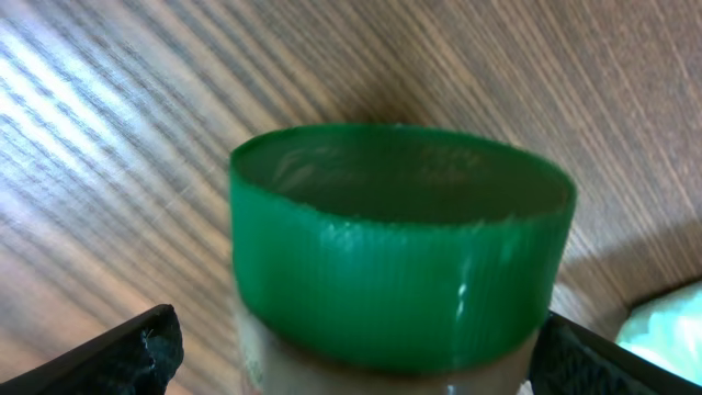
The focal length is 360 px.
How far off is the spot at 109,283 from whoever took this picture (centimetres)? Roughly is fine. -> 12 cm
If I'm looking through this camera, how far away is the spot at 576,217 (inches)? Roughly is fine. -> 5 in
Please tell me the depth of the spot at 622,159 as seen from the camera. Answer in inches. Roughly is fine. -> 5 in
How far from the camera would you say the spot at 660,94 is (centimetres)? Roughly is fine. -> 11 cm
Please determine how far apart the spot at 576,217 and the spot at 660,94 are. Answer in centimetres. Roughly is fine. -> 5 cm
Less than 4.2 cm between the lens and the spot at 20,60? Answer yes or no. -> no
